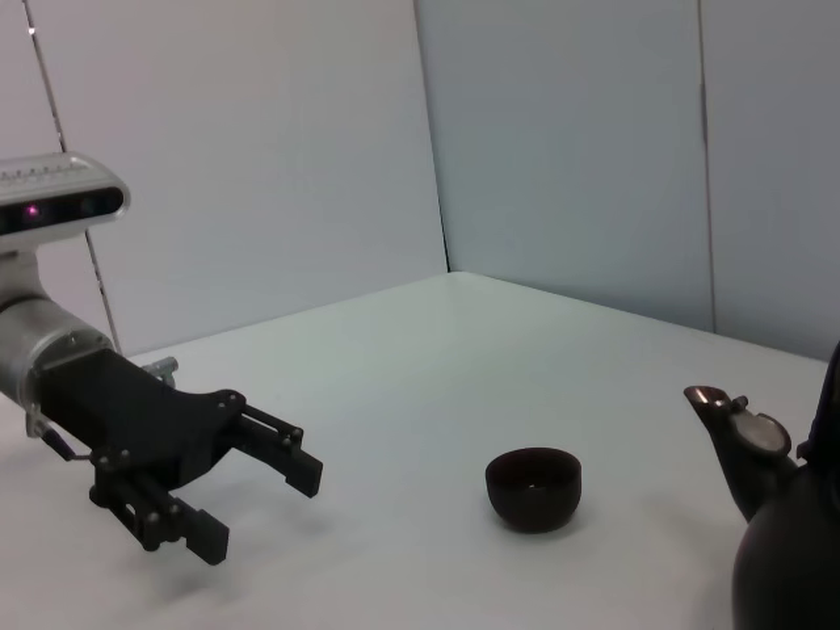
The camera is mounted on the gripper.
Question: Please identify which of the spout located at (729,423) and the teacup located at (534,490) is nearest the camera.
Answer: The spout.

Question: Do you know how wide the teacup located at (534,490) is?
Answer: 1.9 inches.

Question: Estimate, in the real 3D scene, the distance from the teacup located at (534,490) to the spout located at (729,423).
Answer: 4.2 inches.

